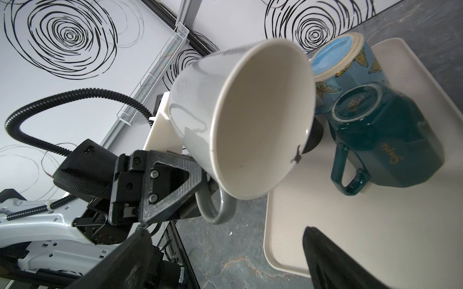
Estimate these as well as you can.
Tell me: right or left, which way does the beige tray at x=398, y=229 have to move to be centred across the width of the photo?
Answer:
left
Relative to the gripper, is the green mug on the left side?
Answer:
no
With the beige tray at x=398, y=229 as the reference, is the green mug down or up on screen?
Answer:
up
